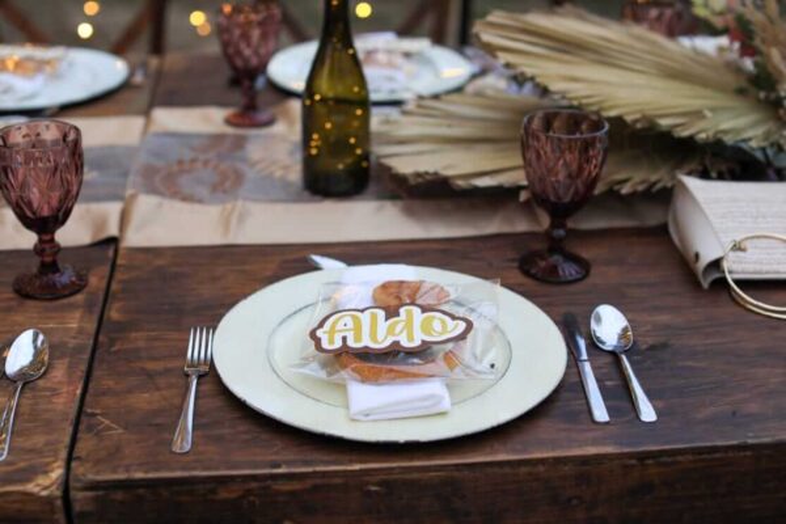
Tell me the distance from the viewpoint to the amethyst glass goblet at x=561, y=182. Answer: around 157 centimeters
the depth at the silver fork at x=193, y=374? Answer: around 140 centimeters
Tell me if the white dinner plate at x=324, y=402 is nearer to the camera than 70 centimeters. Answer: no
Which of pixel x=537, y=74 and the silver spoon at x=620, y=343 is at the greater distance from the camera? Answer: pixel x=537, y=74
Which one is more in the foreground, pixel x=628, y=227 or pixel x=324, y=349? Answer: pixel x=324, y=349
